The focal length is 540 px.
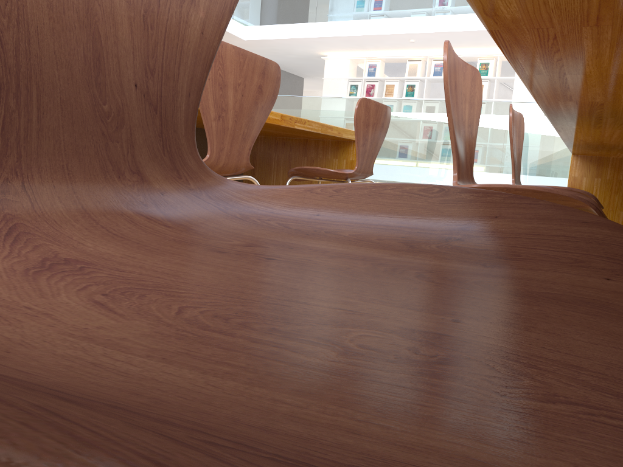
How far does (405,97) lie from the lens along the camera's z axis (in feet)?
28.9

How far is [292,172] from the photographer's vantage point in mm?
2316

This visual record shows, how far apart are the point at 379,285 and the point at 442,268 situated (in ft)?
0.18

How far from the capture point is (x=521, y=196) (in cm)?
36

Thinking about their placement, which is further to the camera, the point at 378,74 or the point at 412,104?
the point at 378,74

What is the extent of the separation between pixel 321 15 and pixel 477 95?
7.46 meters

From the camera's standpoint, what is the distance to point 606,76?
712mm

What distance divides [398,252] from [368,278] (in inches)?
2.9

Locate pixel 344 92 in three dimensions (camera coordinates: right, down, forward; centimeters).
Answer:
(57, -245, 934)

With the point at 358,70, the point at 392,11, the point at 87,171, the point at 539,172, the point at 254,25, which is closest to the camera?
the point at 87,171

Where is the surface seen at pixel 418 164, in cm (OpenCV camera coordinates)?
(58, -37, 289)

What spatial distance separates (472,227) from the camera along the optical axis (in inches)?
13.2

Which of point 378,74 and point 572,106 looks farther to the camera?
point 378,74

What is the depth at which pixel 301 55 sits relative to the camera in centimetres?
961

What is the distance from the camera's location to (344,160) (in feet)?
9.59

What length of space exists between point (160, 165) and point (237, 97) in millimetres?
1124

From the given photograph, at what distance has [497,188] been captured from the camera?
1.07 m

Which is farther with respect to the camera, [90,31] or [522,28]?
[522,28]

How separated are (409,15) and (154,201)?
317 inches

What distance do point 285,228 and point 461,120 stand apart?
104 centimetres

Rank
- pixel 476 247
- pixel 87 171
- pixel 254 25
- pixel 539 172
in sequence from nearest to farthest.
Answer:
pixel 87 171
pixel 476 247
pixel 539 172
pixel 254 25

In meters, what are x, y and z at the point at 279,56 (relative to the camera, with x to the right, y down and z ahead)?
(-0.58, -3.25, 9.88)

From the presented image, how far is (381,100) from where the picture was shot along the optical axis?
9.65ft
